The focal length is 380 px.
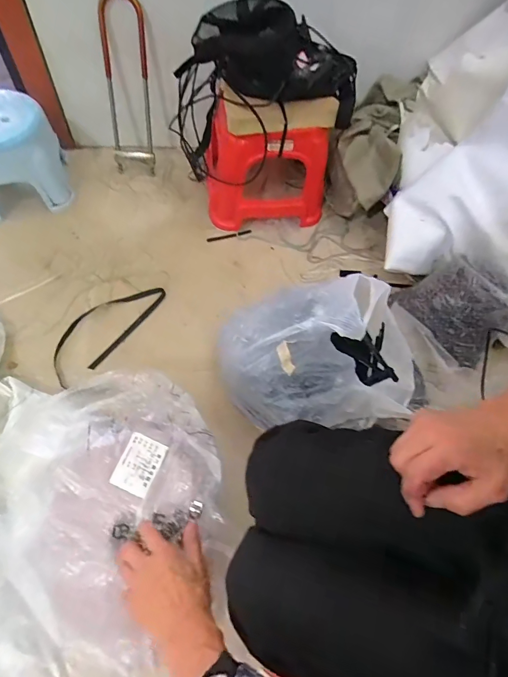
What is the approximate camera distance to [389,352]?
2.525ft

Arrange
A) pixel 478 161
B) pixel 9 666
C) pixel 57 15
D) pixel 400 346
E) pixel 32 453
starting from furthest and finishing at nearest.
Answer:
pixel 478 161, pixel 57 15, pixel 400 346, pixel 32 453, pixel 9 666

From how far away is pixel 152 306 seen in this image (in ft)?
2.88

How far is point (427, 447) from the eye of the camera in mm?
317

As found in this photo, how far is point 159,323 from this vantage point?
857 millimetres

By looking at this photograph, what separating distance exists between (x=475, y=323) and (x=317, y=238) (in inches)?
17.42

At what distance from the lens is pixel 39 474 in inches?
20.20

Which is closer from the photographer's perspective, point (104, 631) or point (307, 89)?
point (104, 631)

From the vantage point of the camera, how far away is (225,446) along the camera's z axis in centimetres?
72.3

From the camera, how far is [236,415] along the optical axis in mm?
749

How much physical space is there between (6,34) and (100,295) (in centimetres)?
67.9

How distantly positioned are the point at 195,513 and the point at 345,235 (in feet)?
2.77

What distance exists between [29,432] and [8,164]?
69.6 cm

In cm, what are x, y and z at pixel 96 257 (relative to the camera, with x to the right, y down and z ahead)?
(-40.7, -20.7, 94.3)

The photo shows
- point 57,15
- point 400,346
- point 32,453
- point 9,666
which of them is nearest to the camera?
point 9,666

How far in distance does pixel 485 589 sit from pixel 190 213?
0.98 m

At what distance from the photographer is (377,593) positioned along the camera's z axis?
33.7cm

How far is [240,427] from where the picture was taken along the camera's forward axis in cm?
74.0

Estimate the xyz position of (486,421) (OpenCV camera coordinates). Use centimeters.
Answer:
(19.5, 6.9, 32.7)

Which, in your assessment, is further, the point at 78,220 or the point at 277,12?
the point at 78,220

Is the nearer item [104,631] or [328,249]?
[104,631]

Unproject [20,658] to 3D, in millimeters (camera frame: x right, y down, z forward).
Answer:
(-267, 364, 422)

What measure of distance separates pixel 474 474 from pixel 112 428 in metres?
0.46
